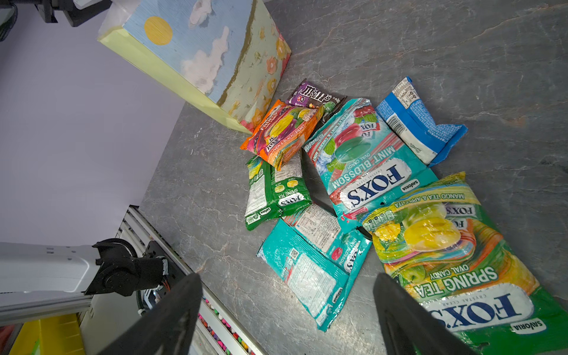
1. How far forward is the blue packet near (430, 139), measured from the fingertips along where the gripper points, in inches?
7.1 inches.
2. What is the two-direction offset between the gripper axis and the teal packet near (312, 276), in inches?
Right: 1.4 inches, then down: 6.1 inches.
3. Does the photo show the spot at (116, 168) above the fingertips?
Yes.
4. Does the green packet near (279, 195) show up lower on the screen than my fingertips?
No.
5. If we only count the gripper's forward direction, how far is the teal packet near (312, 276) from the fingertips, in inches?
4.9 inches.
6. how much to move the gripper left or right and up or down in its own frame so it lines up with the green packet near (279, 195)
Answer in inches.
Left: 0.5 inches, then down: 3.4 inches.
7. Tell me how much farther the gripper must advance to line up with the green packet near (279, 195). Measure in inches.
8.2 inches.
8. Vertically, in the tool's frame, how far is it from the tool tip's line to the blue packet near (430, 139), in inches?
Up: 0.4 inches.
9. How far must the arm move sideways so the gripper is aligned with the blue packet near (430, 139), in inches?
Right: 7.1 inches.
